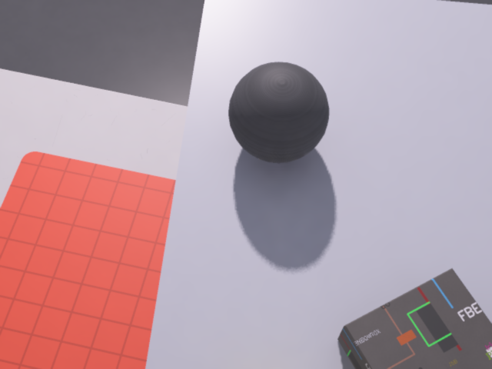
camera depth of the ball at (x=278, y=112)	42.8 centimeters
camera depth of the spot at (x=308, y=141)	44.2 centimeters
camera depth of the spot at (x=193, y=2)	182.4 centimeters
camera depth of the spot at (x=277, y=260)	44.6 centimeters
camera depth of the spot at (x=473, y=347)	39.3 centimeters
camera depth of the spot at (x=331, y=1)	55.3 centimeters
